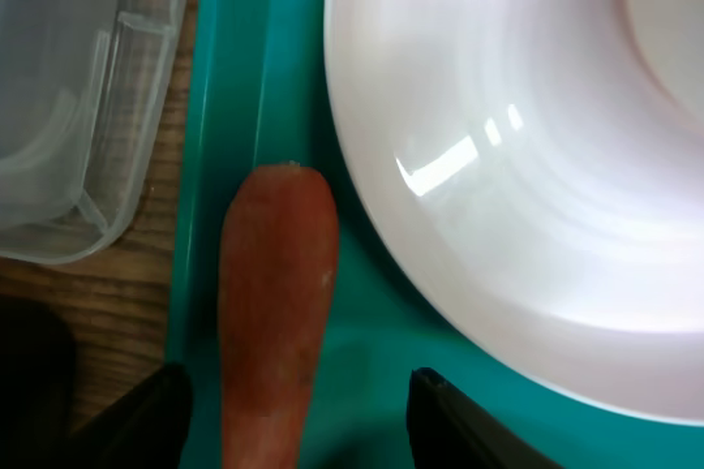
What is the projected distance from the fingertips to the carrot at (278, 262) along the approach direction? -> 1.5 cm
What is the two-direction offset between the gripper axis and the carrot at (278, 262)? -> left 0.4 cm and up 2.3 cm
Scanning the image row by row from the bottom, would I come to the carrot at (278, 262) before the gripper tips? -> no
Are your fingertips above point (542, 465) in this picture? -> yes
